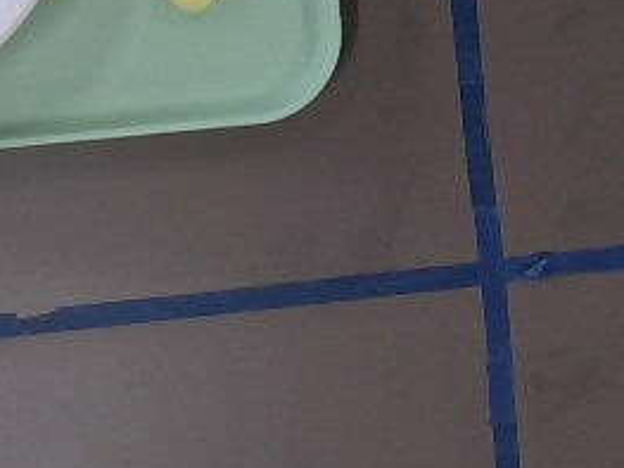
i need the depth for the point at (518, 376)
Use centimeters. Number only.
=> 44.7
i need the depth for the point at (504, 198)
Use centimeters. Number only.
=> 43.6
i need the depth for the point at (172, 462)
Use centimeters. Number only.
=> 45.4
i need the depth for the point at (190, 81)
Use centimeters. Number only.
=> 43.0
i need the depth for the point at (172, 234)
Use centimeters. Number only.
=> 44.0
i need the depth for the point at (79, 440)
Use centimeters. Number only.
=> 45.3
